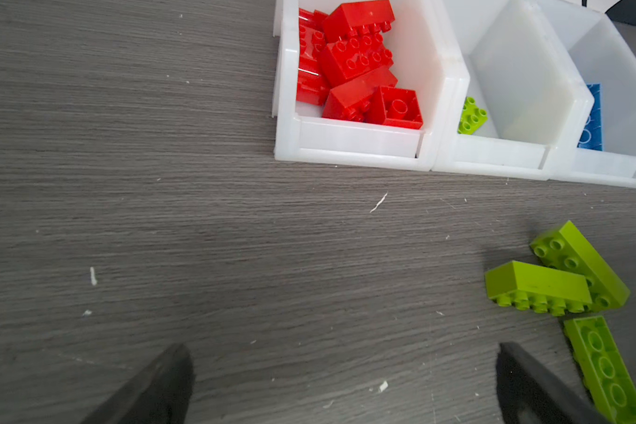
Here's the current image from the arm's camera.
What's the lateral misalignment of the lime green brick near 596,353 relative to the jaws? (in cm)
19.3 centimetres to the right or so.
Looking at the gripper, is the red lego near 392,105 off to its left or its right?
Should be right.
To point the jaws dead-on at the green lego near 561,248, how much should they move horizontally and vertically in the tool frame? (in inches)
Go 6.9 inches to the right and 2.6 inches down.
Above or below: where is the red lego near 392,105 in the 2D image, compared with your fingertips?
In the 2D image, the red lego near 392,105 is above the fingertips.
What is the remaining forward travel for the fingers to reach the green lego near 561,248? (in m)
0.137 metres ahead.
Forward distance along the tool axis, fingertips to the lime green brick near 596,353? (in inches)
3.7 inches ahead.
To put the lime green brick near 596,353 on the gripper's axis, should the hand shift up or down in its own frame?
Move the gripper down.
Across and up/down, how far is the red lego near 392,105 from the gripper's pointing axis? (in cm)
The alignment correction needed for the red lego near 392,105 in the gripper's frame is 4.3 centimetres to the right and 2.9 centimetres up.
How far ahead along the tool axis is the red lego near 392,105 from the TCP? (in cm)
About 18.1 centimetres.
